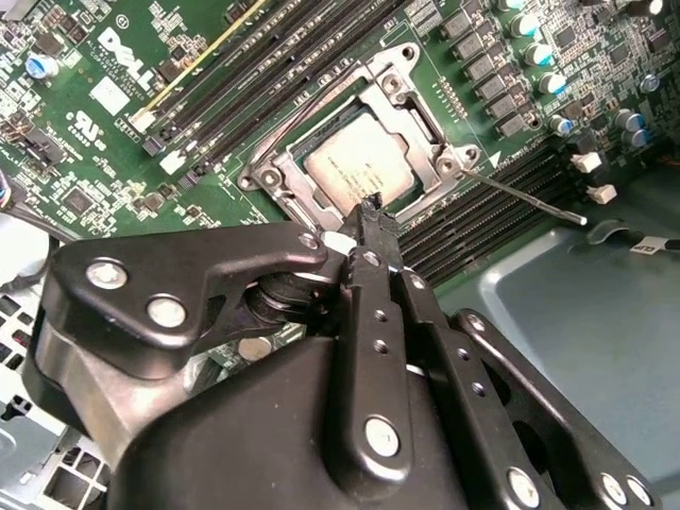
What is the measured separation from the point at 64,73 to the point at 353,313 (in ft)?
0.574

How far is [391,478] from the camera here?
60 mm

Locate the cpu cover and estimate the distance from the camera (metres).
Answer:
(427, 159), 0.197 metres

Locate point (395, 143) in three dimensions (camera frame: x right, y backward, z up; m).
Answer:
(0.026, -0.194, 0.050)

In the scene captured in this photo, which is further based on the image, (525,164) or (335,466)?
(525,164)

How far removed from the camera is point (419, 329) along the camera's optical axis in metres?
0.105

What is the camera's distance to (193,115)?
0.186 meters

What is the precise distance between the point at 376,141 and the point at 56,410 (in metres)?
0.156

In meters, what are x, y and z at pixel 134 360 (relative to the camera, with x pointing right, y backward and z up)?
(-0.033, -0.067, -0.017)

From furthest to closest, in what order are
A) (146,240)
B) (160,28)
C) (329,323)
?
(160,28) > (329,323) > (146,240)

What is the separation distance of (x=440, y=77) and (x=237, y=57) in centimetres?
8.9

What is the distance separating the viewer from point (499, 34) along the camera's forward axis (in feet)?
0.584

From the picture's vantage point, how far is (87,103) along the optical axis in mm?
186

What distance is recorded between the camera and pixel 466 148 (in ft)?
0.658

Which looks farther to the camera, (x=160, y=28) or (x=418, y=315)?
(x=160, y=28)

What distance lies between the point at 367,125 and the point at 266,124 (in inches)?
1.81

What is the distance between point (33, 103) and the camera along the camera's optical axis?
0.609 feet

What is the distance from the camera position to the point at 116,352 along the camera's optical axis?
2.63 inches
